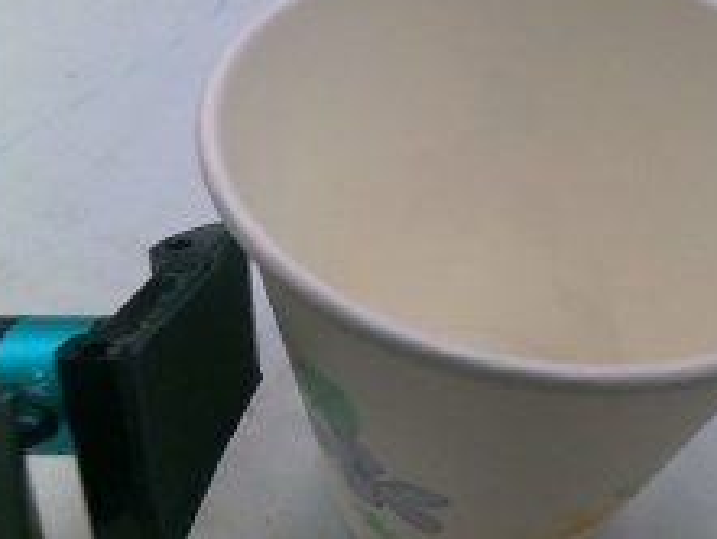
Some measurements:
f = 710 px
Give me the range from the camera to the spot at pixel 618,232.
9.5 cm.
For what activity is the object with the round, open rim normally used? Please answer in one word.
Drinking
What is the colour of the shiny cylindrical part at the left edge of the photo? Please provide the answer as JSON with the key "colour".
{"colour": "teal"}
I'd like to know which is nearer the camera: the spot at pixel 124,24 or the white paper cup at 543,196.
The white paper cup at 543,196.
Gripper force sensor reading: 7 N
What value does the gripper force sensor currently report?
The gripper force sensor reports 7 N.
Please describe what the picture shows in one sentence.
The picture shows a white paper cup with a floral pattern standing on a pale surface, with a black gripper finger beside it.
please estimate depth for the spot at pixel 131,228
17.8 cm.
